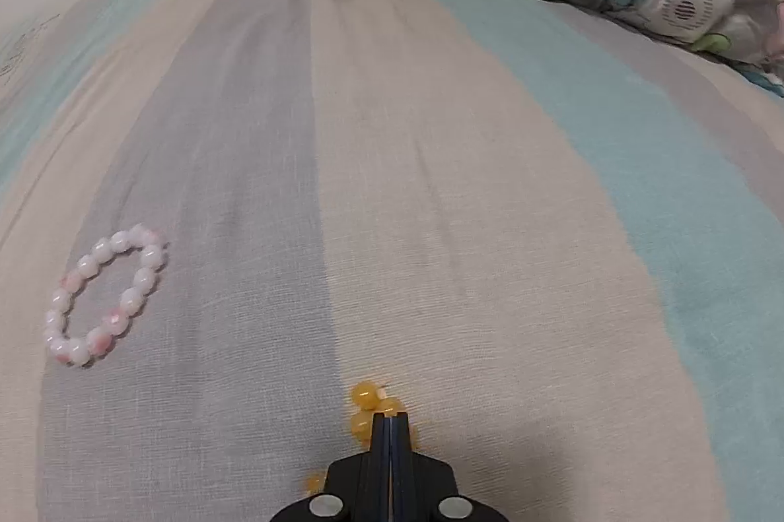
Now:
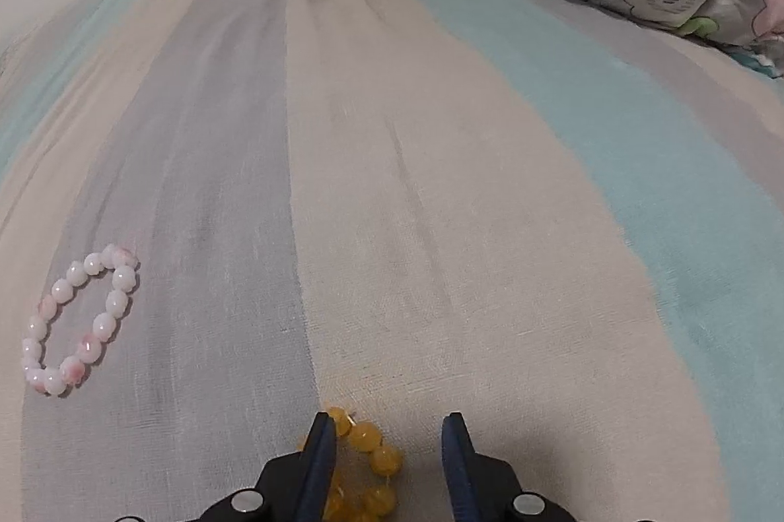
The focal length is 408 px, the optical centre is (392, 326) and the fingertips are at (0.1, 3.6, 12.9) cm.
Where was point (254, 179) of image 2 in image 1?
[282, 172]
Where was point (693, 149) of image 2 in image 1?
[701, 164]
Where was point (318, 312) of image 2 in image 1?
[345, 301]
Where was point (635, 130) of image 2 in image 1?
[646, 144]
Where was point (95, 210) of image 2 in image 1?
[121, 192]
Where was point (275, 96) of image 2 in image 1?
[301, 94]
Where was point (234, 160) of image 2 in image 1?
[262, 152]
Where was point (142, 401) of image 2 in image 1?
[169, 375]
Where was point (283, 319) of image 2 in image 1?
[310, 308]
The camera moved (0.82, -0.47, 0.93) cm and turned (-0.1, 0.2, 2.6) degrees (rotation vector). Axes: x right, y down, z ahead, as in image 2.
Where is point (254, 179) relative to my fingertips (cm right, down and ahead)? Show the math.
Match in image 1: (282, 172)
Lens distortion: too large to triangulate
Depth ≈ 18.8 cm
Right of the camera ≈ -7.0 cm
Down from the camera ≈ -7.4 cm
Offset = (right, down, depth) − fingertips = (-7.0, -7.4, 18.8) − (0.1, 3.6, 12.9) = (-7.1, -11.0, 5.9) cm
Would closing now pinch that exact spot? no
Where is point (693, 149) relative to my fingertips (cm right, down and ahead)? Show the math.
Match in image 1: (701, 164)
Lens distortion: too large to triangulate
Depth ≈ 20.1 cm
Right of the camera ≈ 20.4 cm
Down from the camera ≈ -12.0 cm
Offset = (right, down, depth) − fingertips = (20.4, -12.0, 20.1) − (0.1, 3.6, 12.9) = (20.3, -15.6, 7.2) cm
Would closing now pinch that exact spot? no
